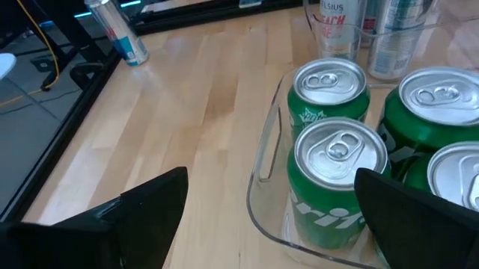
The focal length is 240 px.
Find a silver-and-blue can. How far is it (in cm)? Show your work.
Location: (107, 13)
Endpoints: (108, 35), (128, 21)
Size in the image = sqrt((128 - 108)**2 + (35 - 21)**2) = 24 px
Actual size ~ 4.8 cm
Distance from the camera = focal length * actual size / size in the image = 240 * 4.8 / 24 = 48.0 cm
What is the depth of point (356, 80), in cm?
18.4
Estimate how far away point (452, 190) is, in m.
0.123
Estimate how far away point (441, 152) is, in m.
0.137
